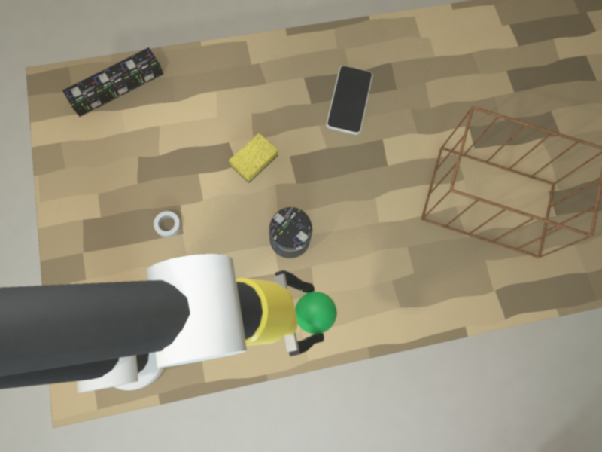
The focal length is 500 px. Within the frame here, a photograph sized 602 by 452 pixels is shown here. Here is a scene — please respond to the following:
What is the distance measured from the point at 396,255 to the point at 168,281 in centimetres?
60.8

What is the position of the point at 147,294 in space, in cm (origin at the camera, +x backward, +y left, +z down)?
(-42.8, 13.2, 5.9)

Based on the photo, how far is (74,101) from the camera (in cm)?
99.4

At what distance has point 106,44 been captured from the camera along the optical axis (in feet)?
5.779

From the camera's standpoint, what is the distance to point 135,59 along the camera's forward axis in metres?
1.026

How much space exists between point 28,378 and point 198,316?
0.702 ft

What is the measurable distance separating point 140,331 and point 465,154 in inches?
32.32

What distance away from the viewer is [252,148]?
99.6 cm

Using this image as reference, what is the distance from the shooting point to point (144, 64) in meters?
1.024

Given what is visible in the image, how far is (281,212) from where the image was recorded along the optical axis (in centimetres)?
89.2

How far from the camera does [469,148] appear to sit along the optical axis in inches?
39.48

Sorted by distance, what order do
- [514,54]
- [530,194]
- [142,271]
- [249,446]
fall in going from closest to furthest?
1. [142,271]
2. [530,194]
3. [514,54]
4. [249,446]

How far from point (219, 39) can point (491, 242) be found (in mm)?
723

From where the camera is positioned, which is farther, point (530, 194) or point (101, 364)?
point (530, 194)

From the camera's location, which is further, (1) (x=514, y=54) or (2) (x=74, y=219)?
(1) (x=514, y=54)

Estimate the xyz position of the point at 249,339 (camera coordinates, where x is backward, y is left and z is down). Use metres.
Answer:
(-0.536, 0.056, 0.123)

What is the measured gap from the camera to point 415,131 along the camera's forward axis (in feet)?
3.457

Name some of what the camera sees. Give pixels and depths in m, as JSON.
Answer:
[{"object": "jar", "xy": [290, 232], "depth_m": 0.883}, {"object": "ball", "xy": [315, 313], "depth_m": 0.685}, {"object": "sponge", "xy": [253, 157], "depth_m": 0.990}]
